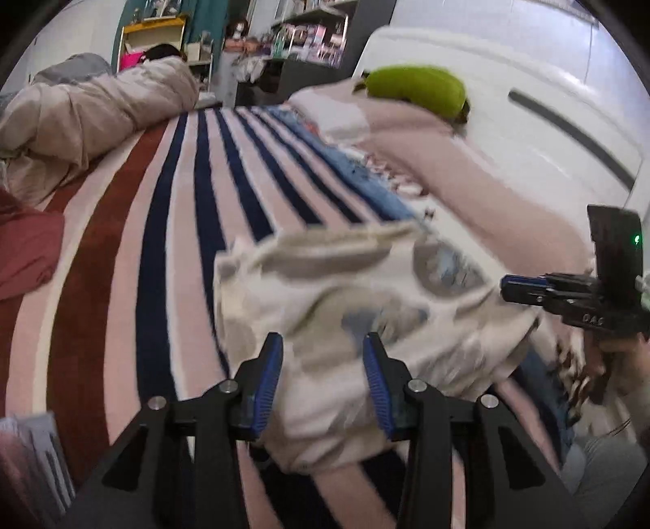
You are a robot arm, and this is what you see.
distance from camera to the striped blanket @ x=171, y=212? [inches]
11.5 inches
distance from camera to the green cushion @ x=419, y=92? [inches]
24.0 inches
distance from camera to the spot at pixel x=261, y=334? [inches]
5.8 inches
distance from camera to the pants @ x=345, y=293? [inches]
7.1 inches
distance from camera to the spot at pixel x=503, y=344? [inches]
6.3 inches
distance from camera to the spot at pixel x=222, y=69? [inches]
69.2 inches
